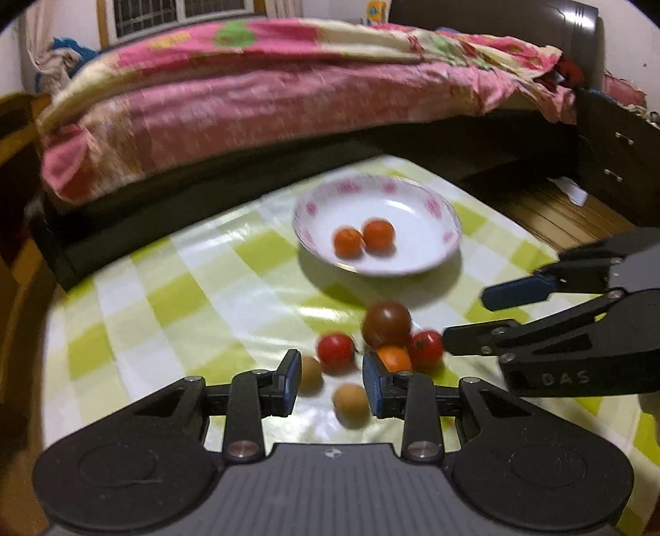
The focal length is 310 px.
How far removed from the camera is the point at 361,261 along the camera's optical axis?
307 millimetres

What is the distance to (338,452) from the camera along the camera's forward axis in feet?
0.187

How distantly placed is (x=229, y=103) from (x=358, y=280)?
10.55 inches

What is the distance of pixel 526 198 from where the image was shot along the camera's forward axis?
0.938 m

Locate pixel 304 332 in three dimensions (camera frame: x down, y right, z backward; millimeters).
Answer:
(39, -23, -257)

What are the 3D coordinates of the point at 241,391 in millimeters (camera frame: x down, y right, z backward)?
(35, -30, -93)

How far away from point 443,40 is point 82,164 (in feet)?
2.704

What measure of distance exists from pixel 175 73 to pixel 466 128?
0.577 meters

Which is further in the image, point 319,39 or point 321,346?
point 319,39

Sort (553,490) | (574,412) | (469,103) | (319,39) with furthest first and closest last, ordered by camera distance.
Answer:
(469,103), (319,39), (574,412), (553,490)

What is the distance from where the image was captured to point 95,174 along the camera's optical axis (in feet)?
0.837

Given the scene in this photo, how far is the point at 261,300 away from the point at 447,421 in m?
0.191

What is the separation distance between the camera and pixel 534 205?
905mm

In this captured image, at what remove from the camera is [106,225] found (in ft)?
0.941

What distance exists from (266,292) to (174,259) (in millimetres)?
125

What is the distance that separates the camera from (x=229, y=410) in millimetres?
80

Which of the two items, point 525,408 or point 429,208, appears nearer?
point 525,408

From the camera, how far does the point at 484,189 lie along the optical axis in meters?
0.964

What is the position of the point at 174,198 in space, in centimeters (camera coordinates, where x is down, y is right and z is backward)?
(-10.6, -19.0, -32.5)

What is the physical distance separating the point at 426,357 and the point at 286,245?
0.647 ft

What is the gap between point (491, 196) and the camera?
93.7cm

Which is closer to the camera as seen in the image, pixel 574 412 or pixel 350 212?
pixel 574 412

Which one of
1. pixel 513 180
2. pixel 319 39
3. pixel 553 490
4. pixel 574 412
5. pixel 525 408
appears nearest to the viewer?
pixel 553 490
